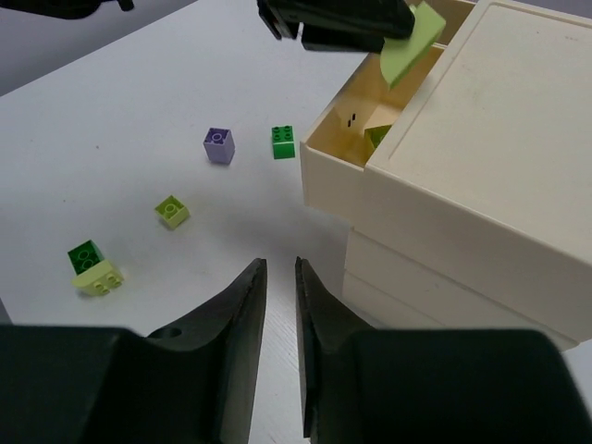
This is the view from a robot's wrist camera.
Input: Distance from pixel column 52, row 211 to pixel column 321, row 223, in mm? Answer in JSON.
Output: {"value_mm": 386}
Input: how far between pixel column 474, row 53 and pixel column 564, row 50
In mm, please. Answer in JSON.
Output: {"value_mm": 66}
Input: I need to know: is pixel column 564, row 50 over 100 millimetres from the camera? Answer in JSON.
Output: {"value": true}
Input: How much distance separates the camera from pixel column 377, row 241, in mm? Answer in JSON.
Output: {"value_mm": 279}
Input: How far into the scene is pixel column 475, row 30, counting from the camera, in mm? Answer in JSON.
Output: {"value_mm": 288}
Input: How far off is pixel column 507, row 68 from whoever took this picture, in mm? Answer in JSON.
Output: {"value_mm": 264}
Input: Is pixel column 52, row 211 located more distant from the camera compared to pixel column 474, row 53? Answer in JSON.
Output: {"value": true}
